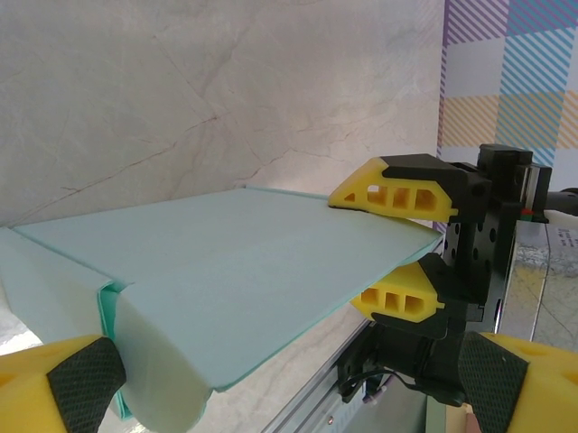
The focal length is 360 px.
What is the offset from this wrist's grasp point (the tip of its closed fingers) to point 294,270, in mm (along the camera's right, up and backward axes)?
(3, 17, -27)

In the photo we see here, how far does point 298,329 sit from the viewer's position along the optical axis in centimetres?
8.9

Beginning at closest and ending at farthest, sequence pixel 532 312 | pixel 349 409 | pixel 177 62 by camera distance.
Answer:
pixel 532 312 < pixel 177 62 < pixel 349 409

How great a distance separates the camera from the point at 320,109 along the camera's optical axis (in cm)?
32.1

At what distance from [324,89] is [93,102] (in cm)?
20.8

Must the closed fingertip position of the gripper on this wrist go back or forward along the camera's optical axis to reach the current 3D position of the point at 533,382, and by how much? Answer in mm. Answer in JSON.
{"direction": "back", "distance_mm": 27}

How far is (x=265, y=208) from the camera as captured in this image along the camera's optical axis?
197 mm

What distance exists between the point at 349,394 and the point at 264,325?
1.323ft

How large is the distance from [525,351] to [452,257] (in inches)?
5.60

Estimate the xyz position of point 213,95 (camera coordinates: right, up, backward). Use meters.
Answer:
(-0.045, 0.079, -0.227)

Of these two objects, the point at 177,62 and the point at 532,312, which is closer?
the point at 532,312

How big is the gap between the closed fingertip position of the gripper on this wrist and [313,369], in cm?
32.1

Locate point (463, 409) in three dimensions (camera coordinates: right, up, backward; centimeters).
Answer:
(32.7, -34.8, -63.7)

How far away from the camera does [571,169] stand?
0.558m

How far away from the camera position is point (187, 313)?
0.091 meters

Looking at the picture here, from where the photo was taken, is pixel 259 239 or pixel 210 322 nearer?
pixel 210 322

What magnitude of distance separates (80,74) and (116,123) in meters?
0.027

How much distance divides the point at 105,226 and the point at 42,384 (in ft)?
0.330

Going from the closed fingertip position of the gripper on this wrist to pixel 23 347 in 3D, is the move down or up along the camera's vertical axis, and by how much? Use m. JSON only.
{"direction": "down", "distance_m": 0.026}

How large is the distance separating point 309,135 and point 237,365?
0.262 metres

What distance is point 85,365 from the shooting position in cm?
7.9

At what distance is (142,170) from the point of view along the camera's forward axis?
7.76 inches

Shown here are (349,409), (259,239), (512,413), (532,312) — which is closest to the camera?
(512,413)

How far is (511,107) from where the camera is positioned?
0.581 m

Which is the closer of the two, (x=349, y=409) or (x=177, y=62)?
(x=177, y=62)

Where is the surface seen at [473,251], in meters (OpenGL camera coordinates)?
(0.099, -0.017, -0.184)

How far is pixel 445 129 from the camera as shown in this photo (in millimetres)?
655
